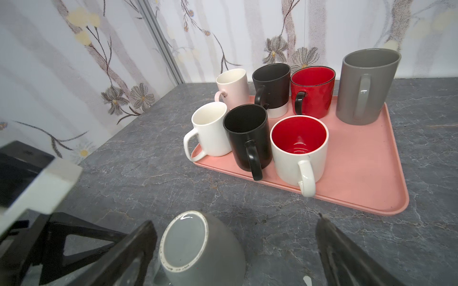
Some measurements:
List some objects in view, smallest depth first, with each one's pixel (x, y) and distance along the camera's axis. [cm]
1. light gray mug: [189, 246]; 17.0 cm
2. pink tray: [363, 172]; 26.2 cm
3. light gray mug: [367, 75]; 26.4 cm
4. white mug: [299, 143]; 29.7 cm
5. red mug: [312, 88]; 32.0 cm
6. black mug: [246, 126]; 33.1 cm
7. black mug: [271, 82]; 34.7 cm
8. white mug: [207, 121]; 37.6 cm
9. white mug: [232, 84]; 39.3 cm

